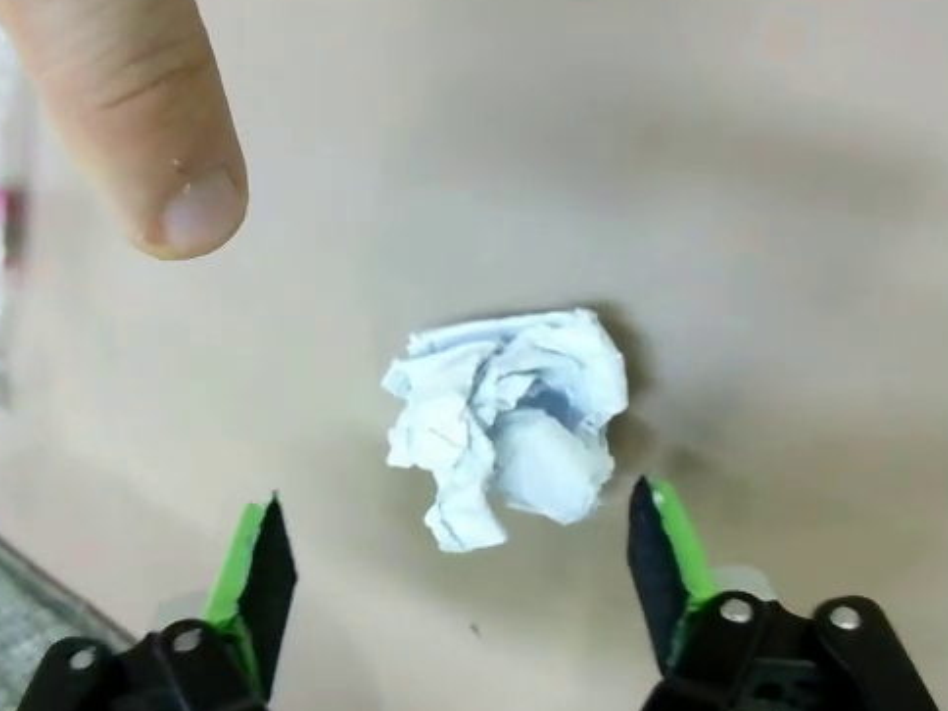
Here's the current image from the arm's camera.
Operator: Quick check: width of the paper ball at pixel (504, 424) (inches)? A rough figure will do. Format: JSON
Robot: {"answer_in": 2}
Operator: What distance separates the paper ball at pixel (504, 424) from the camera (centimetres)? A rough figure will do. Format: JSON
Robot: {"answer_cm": 15}
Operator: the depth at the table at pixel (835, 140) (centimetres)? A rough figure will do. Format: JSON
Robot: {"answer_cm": 14}
